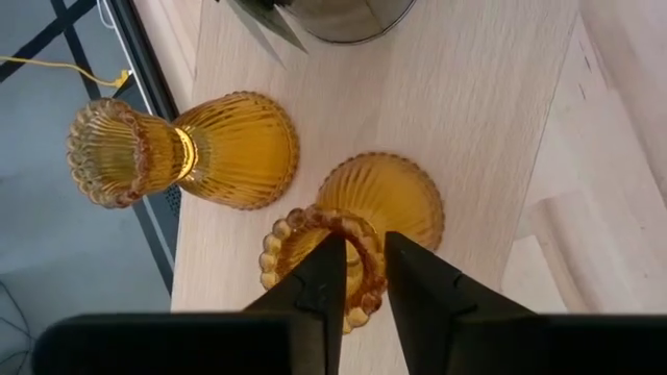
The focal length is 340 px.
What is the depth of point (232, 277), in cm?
21.5
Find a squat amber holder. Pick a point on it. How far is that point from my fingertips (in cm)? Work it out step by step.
Where the fingertips would meet: at (367, 249), depth ≈ 11.0 cm
Squat amber holder: at (225, 152), depth ≈ 16.5 cm
Forward = object depth − fingertip depth = 16.5 − 11.0 = 5.5 cm
Right of the fingertips ≈ -6.4 cm
Down from the fingertips ≈ -3.8 cm
Total distance = √(forward² + right² + down²) = √(5.5² + (-6.4)² + (-3.8)²) = 9.3 cm
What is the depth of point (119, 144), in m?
0.116
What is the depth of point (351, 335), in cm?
19.4
